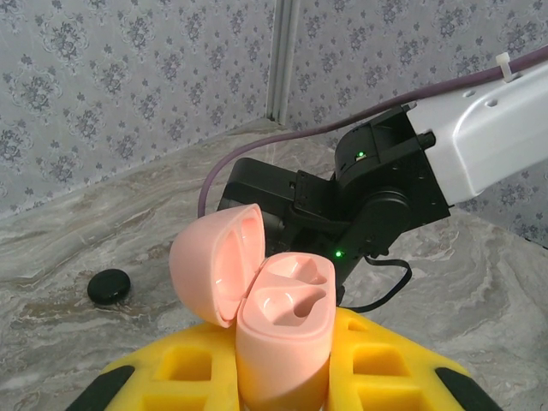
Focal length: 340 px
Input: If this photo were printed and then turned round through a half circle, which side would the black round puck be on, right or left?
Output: Right
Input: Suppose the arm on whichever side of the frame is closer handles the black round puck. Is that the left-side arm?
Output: Yes
